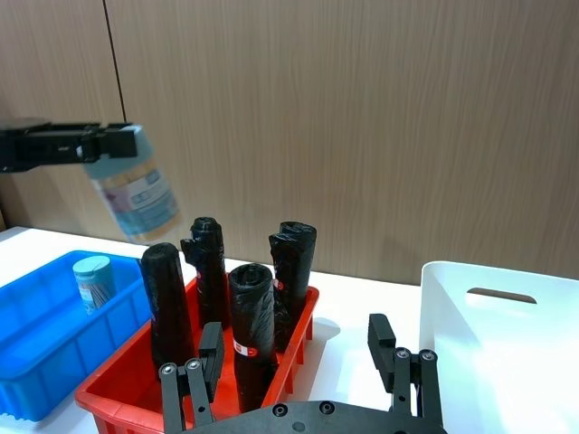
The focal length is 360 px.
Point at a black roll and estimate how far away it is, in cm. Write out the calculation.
Pixel: (250, 280)
Edges: (234, 338), (272, 336)
Span in pixels = √((272 - 234)² + (338 - 336)²) = 38 px
Physical span ≈ 3.7 cm
Distance = focal length × physical span / span in pixels = 360 × 3.7 / 38 = 35.1 cm
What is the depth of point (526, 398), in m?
0.40
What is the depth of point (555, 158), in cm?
48.9
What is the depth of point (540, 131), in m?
0.48
